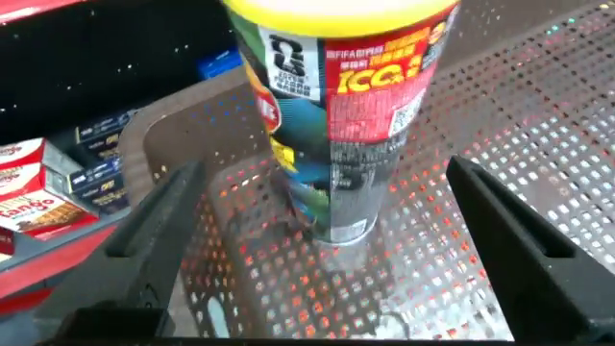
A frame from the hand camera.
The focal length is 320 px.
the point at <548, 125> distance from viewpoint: 302 millimetres
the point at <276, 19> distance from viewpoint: 89 millimetres
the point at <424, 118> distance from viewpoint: 311 millimetres
